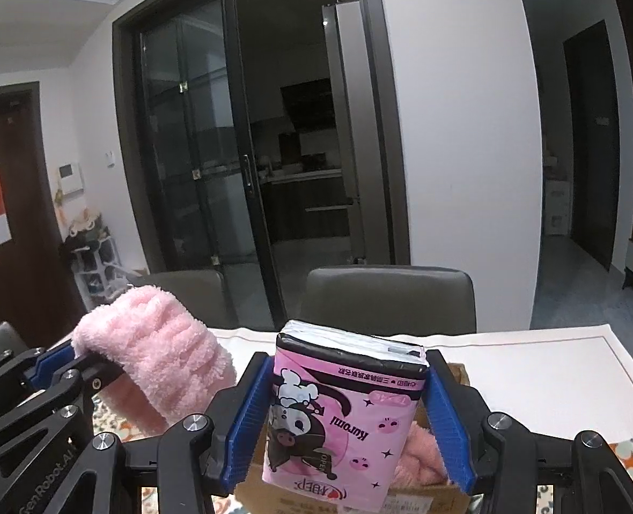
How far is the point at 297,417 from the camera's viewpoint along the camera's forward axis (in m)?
0.106

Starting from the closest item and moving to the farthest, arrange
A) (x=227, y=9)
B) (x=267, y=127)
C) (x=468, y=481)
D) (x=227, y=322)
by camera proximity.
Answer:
(x=468, y=481)
(x=227, y=322)
(x=227, y=9)
(x=267, y=127)

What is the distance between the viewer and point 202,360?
5.52 inches

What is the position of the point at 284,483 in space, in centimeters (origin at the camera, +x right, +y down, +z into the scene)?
(-1.5, 8.9, 10.8)

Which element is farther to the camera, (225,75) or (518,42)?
(225,75)

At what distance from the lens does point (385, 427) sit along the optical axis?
0.327 ft

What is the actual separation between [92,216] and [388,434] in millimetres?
2353

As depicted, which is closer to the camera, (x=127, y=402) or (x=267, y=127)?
(x=127, y=402)

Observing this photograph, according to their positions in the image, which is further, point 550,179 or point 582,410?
point 550,179

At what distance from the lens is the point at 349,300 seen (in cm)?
67.8

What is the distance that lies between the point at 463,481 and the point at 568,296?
94.05 inches

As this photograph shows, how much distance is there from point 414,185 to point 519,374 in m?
0.965

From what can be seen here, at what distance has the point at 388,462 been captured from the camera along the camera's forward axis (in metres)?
0.099

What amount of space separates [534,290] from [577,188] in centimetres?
215.2

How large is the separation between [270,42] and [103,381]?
12.406 feet

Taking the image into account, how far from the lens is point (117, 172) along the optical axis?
171.6 cm

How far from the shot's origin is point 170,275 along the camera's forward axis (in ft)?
2.748

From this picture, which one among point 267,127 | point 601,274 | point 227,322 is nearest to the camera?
point 227,322

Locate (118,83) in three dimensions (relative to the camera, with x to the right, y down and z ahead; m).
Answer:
(-1.188, -1.024, 1.503)

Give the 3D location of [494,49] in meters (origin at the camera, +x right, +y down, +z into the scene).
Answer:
(0.663, -0.822, 0.958)

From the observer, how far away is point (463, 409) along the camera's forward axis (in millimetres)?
79

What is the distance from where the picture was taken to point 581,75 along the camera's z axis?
75.12 inches

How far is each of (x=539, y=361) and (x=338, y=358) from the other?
0.526 meters
